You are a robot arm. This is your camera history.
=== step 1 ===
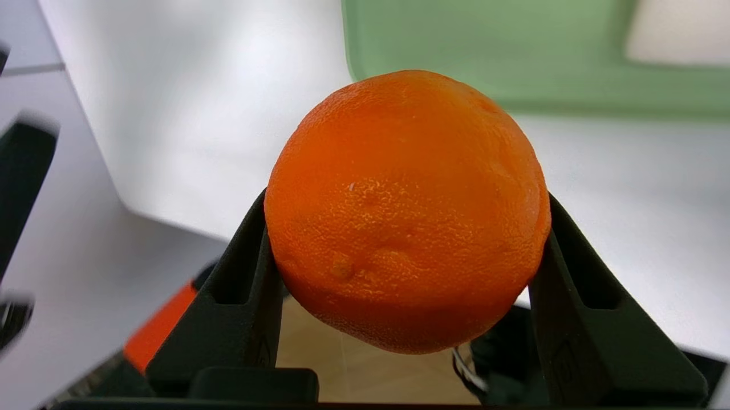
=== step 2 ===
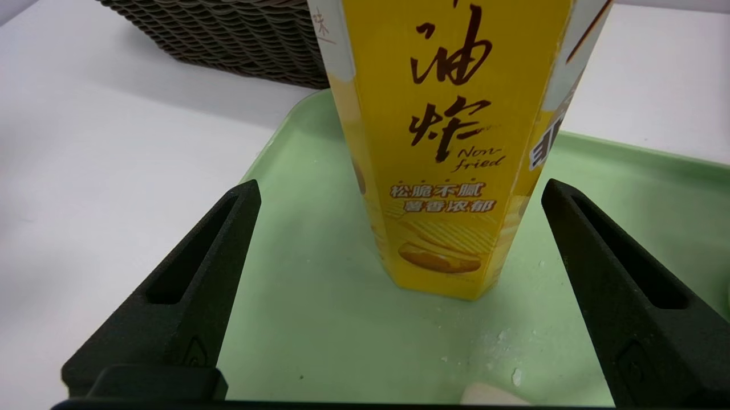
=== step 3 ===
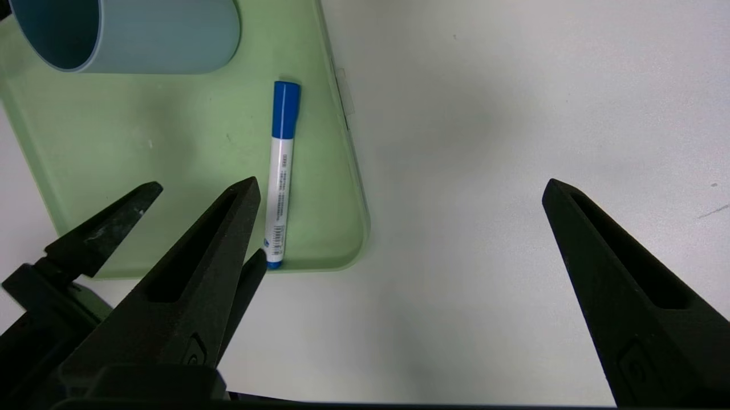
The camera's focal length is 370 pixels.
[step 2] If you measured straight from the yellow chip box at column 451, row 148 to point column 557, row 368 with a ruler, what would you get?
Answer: Approximately 13.2 cm.
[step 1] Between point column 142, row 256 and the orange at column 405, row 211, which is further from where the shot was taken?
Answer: Point column 142, row 256 is the more distant one.
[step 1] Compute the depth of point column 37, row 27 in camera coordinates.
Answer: I'd estimate 42.6 cm.
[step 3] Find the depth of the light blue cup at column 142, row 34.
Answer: That's 19.1 cm.
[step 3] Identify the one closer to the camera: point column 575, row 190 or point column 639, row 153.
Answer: That's point column 575, row 190.
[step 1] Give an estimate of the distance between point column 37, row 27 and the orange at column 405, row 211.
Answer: I'd say 56.9 cm.
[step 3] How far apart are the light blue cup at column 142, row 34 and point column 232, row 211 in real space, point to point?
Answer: 15.2 cm or so.
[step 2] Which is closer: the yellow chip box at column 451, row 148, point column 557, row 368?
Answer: The yellow chip box at column 451, row 148 sits closer.
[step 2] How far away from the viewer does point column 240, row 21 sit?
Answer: Somewhere near 23.2 cm.
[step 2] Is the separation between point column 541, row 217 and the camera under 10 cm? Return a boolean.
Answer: false
